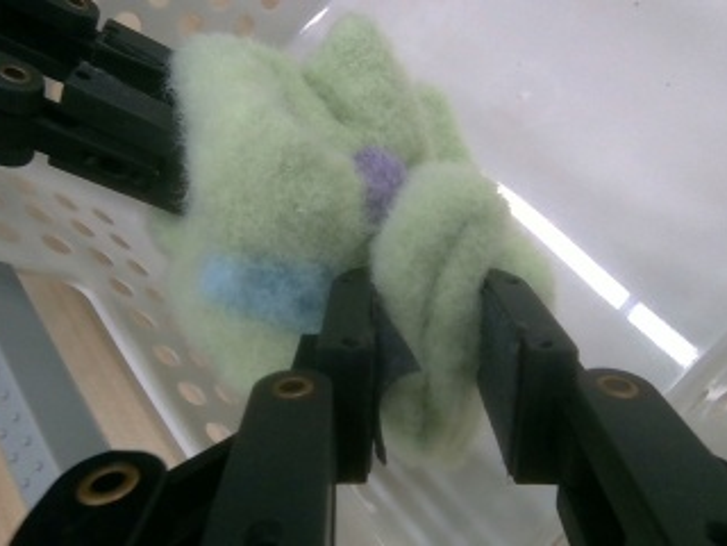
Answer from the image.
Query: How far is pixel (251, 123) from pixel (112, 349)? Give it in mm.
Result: 156
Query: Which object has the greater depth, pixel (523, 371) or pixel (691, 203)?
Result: pixel (691, 203)
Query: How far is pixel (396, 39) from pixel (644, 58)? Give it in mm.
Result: 89
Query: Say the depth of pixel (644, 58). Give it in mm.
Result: 158
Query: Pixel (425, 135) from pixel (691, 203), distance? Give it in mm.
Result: 93
